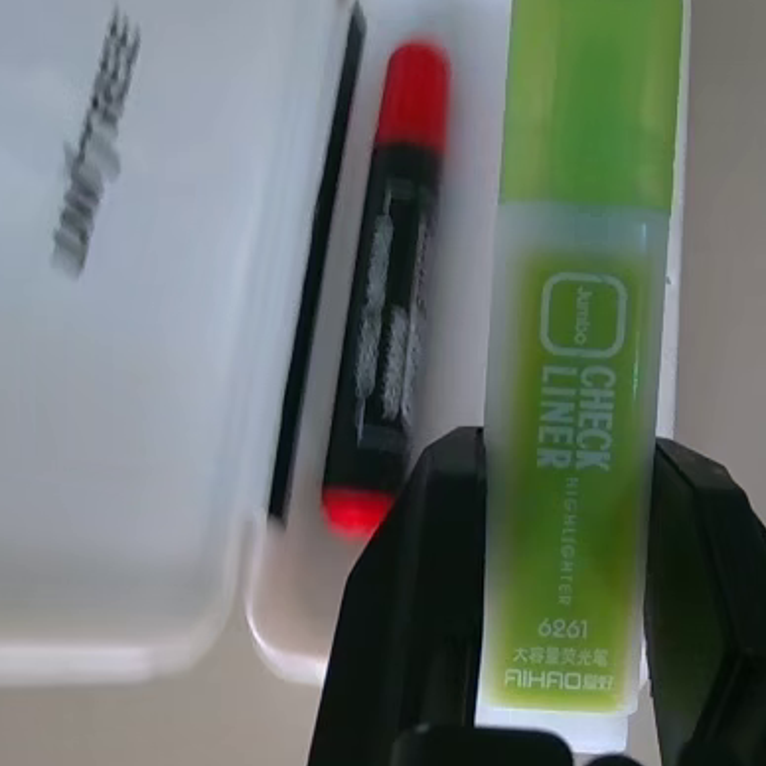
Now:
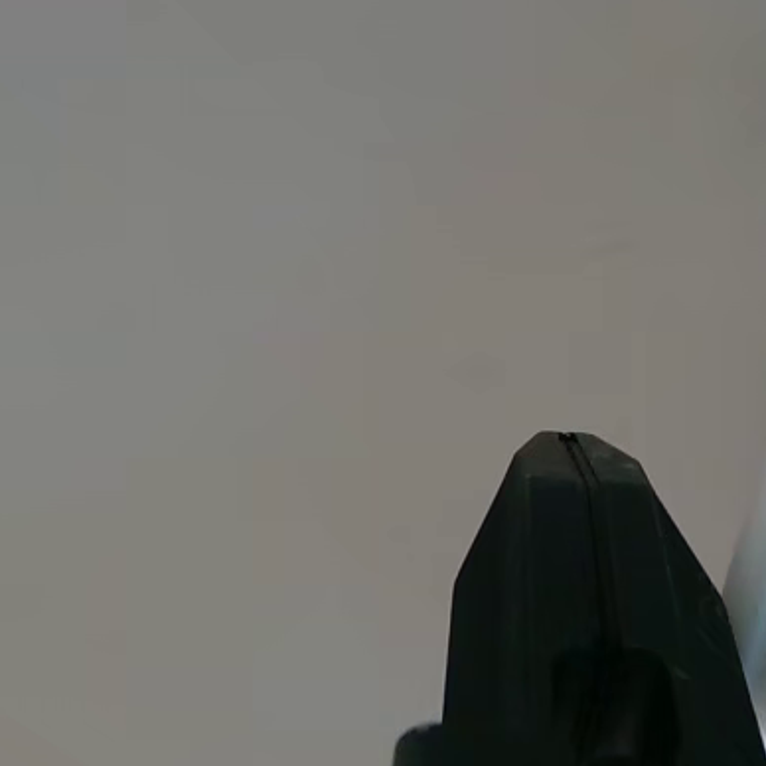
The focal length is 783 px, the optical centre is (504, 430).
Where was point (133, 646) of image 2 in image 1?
out of view
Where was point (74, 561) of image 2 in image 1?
out of view
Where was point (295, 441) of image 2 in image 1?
out of view
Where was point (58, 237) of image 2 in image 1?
out of view
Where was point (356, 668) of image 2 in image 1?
out of view
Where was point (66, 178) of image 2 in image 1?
out of view
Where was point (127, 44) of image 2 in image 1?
out of view
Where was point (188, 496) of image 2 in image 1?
out of view
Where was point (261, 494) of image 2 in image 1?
out of view
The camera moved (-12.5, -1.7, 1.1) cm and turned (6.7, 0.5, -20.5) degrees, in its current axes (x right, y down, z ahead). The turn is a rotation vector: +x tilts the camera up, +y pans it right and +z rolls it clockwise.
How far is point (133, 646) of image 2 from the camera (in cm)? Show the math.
In image 1: out of view, so can't triangulate
Depth by eye ≈ 17.5 cm
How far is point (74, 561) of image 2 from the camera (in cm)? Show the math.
In image 1: out of view, so can't triangulate
Depth by eye ≈ 18.4 cm
